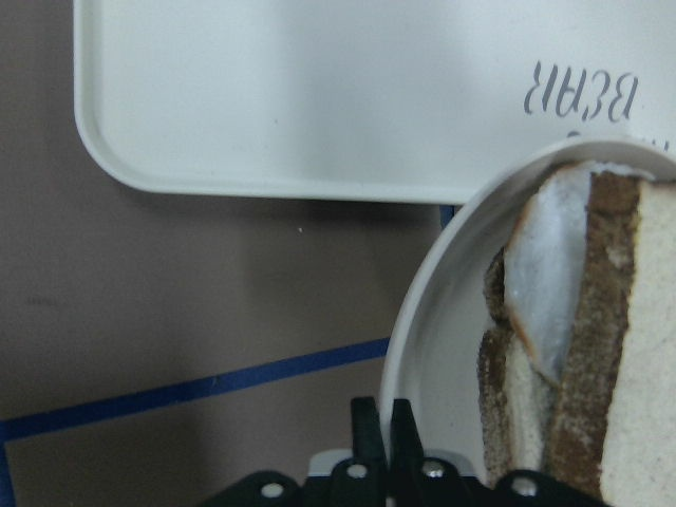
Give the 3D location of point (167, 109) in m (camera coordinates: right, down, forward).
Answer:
(-0.082, -0.069, 0.231)

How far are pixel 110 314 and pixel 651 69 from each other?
0.349 m

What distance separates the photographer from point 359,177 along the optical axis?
26.0 cm

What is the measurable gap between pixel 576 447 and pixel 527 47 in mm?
224

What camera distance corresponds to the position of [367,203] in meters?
0.266

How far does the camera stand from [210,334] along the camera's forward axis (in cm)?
24.7

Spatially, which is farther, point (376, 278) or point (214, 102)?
point (376, 278)

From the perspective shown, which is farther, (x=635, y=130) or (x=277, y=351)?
(x=635, y=130)

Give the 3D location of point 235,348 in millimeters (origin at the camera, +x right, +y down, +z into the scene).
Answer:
(-54, 47, 251)

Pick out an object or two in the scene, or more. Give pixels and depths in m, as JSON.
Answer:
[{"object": "bread", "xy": [643, 318], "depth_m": 0.156}]

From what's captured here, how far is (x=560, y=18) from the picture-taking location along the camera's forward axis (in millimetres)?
288

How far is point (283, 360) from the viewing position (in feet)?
0.851

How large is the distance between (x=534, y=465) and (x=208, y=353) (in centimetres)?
15.8

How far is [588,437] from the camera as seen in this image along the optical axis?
0.519 feet

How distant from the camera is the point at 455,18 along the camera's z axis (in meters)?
0.269

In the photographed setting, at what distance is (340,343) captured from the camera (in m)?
0.268

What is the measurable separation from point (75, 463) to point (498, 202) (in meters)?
0.226

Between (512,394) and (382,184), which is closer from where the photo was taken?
(512,394)
